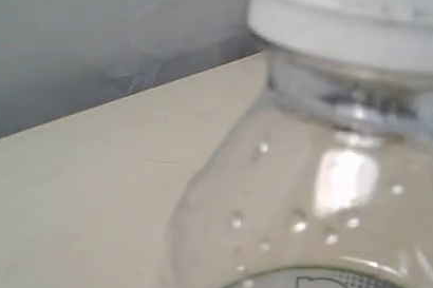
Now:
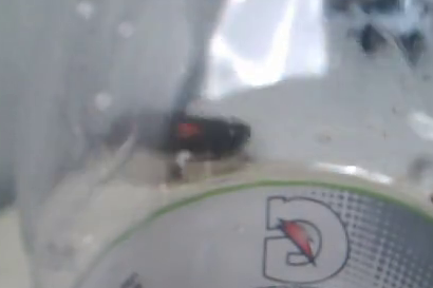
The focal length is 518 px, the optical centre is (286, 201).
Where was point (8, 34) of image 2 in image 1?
out of view
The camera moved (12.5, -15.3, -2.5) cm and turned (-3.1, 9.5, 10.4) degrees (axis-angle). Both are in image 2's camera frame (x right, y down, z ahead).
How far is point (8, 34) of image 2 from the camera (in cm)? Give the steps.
In image 1: out of view, so can't triangulate
Depth ≈ 68.9 cm
